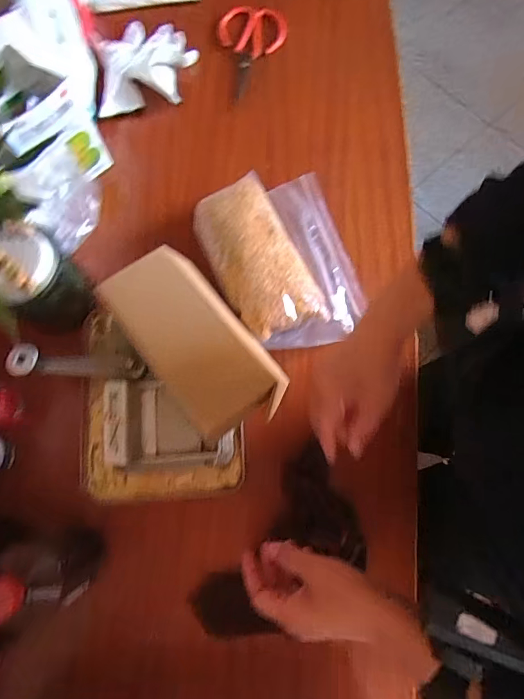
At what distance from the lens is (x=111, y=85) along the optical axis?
2.052 feet

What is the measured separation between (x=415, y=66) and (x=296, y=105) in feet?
3.70

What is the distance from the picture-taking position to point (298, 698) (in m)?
0.47

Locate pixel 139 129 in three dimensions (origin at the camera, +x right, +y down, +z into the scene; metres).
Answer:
(-0.193, -0.346, 0.667)

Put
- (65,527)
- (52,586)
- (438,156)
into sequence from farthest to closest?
(438,156) → (65,527) → (52,586)

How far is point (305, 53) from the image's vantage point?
70.4cm

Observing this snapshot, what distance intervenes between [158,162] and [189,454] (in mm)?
496

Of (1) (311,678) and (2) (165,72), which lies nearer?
(1) (311,678)

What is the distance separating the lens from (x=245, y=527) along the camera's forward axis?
62.3cm

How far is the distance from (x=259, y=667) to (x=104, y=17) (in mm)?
971

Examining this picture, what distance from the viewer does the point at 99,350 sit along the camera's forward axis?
0.53 meters

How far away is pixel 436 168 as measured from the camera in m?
1.51

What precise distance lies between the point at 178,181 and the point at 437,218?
103.8 centimetres

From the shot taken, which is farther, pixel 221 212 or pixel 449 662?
pixel 221 212

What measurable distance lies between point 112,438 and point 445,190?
1467mm

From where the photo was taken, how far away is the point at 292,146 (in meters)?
0.76

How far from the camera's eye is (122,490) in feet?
1.71

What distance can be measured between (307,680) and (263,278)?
1.555 feet

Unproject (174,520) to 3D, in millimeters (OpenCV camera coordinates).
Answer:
(-124, 243, 604)

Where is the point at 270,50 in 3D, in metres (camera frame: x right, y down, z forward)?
(0.014, -0.484, 0.684)

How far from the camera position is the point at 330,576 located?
34.9 centimetres

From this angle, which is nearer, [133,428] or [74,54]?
[133,428]

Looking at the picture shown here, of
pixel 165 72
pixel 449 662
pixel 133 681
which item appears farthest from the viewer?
pixel 165 72
